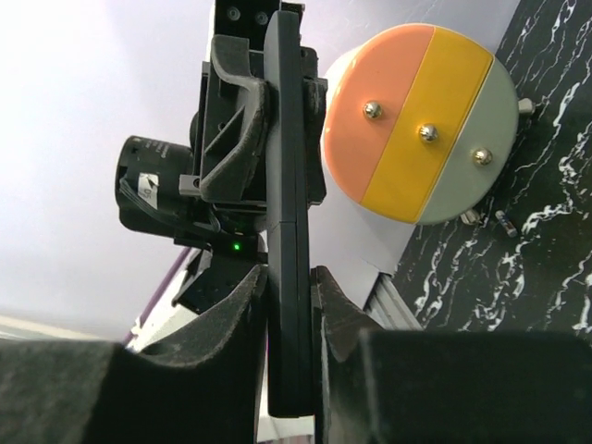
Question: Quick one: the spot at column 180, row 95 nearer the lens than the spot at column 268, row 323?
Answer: no

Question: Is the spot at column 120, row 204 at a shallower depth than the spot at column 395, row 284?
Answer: yes

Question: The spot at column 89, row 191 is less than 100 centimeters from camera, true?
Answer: yes

